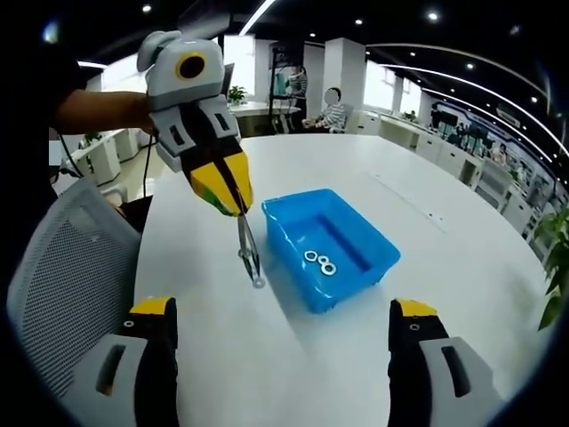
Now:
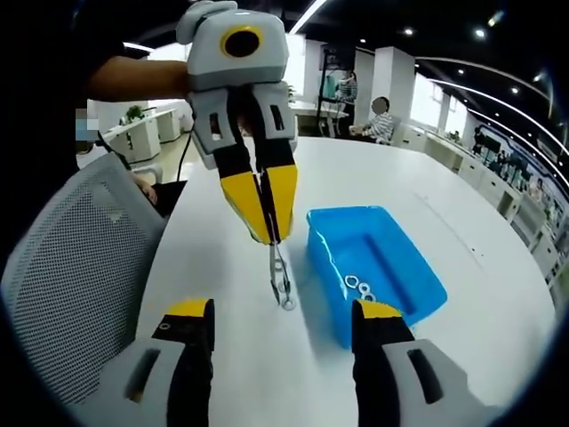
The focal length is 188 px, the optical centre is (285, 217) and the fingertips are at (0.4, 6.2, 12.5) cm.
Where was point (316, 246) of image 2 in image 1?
[275, 232]
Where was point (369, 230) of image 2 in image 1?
[320, 210]
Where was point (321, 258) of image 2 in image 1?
[281, 241]
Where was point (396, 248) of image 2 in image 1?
[347, 221]
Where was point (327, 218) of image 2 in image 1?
[281, 206]
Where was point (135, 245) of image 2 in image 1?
[117, 259]
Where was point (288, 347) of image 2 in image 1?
[264, 319]
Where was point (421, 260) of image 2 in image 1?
[371, 228]
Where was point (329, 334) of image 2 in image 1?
[297, 302]
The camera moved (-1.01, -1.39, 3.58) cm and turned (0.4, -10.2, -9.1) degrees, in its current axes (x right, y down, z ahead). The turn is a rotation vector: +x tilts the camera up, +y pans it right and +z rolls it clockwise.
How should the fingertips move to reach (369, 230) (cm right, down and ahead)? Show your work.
Match in image 1: (320, 210)
Lens distortion: too large to triangulate
Depth by eye ≈ 26.9 cm
Right of the camera ≈ 12.9 cm
Down from the camera ≈ 2.1 cm
From the fingertips = (right, down, depth) − fingertips = (12.9, 2.1, 26.9) − (0.4, 6.2, 12.5) = (12.5, -4.1, 14.4) cm
If I closed now, would that point be between the fingertips? no
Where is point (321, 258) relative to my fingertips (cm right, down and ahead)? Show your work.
Match in image 1: (281, 241)
Lens distortion: too large to triangulate
Depth by eye ≈ 20.0 cm
Right of the camera ≈ 3.9 cm
Down from the camera ≈ 4.5 cm
From the fingertips = (right, down, depth) − fingertips = (3.9, 4.5, 20.0) − (0.4, 6.2, 12.5) = (3.5, -1.7, 7.5) cm
If I closed now, would that point be between the fingertips? no
